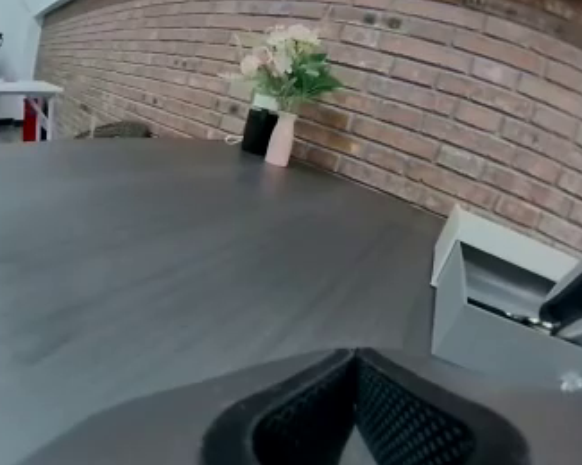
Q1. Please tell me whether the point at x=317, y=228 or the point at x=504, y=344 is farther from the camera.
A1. The point at x=317, y=228.

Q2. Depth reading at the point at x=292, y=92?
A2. 57.0 centimeters.

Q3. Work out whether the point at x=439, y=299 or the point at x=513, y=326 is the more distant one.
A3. The point at x=439, y=299.

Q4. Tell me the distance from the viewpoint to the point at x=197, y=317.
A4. 18.8 centimeters.

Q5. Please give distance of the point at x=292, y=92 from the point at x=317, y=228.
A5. 36.9 centimeters.

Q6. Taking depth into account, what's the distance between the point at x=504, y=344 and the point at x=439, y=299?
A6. 9.1 centimeters.

